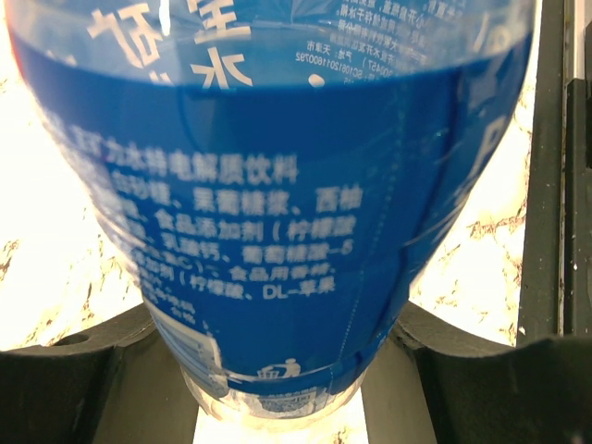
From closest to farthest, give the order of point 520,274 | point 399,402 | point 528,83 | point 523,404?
1. point 523,404
2. point 399,402
3. point 520,274
4. point 528,83

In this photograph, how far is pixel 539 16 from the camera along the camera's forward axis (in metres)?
0.390

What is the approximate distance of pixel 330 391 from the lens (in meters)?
0.086

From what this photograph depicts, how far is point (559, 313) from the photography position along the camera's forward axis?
0.264 meters

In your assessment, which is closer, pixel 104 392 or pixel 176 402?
pixel 104 392

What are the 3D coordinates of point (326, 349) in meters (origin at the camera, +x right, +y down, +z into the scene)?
(0.006, 0.024, 0.071)

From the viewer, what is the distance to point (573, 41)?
37.9 cm

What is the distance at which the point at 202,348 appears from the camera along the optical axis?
0.234 feet

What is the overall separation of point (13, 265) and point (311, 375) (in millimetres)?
296

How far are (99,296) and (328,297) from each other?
25.6 centimetres

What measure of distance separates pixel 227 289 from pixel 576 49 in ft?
1.563

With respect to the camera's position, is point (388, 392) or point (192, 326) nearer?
point (192, 326)

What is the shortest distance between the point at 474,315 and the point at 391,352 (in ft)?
0.672

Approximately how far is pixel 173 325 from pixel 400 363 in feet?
0.161

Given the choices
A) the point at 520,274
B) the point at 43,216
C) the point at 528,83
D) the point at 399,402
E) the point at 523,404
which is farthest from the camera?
the point at 528,83

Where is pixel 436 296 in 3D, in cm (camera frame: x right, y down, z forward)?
(10.0, 5.1, 26.4)

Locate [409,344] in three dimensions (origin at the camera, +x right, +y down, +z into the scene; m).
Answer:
(0.023, 0.024, 0.075)

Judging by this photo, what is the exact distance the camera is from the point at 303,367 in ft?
0.241

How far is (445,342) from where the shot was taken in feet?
0.245

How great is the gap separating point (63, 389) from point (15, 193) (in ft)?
1.070

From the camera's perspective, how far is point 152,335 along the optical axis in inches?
3.22

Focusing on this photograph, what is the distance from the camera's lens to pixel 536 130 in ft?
1.089

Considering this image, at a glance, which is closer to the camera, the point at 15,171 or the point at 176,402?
the point at 176,402
